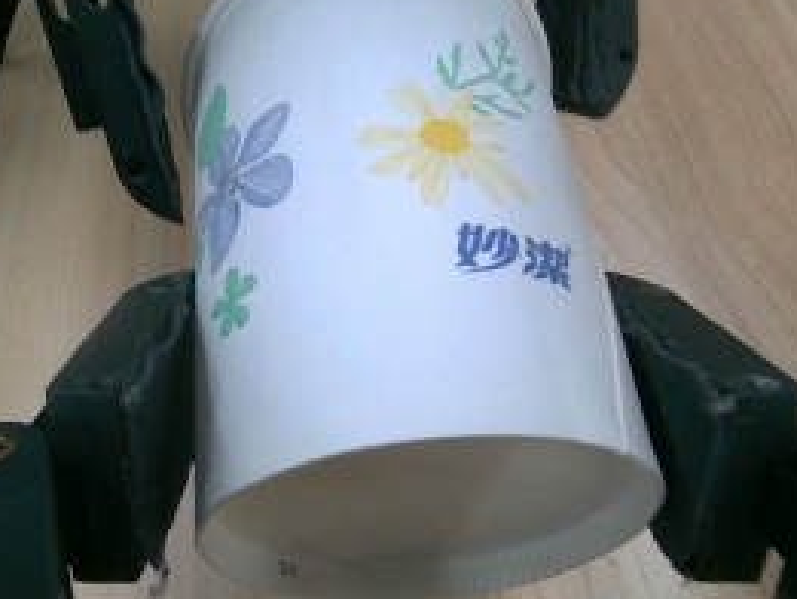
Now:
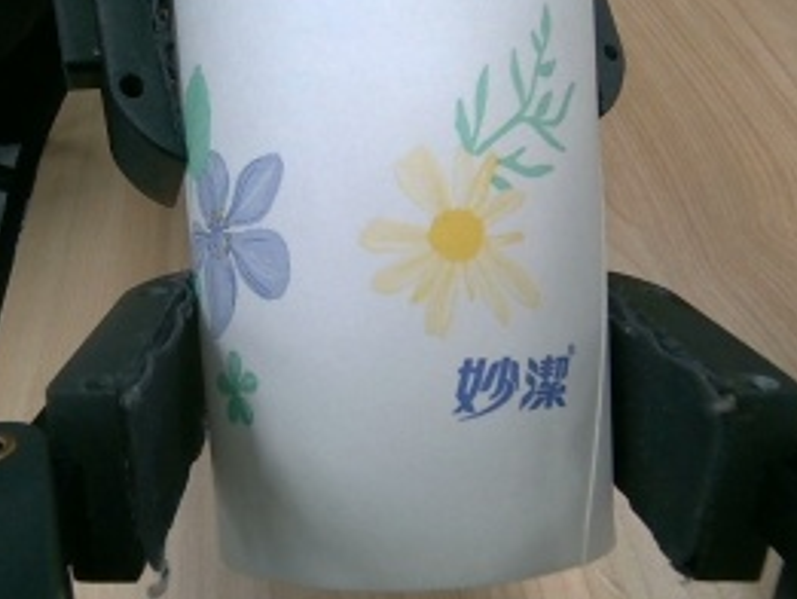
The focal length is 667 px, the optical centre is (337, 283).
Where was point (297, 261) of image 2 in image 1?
moved
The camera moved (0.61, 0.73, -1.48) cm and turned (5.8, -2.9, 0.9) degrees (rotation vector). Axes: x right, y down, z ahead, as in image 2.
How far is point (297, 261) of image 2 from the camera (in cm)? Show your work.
Match in image 1: it moved, so can't triangulate
Depth by eye ≈ 7.9 cm
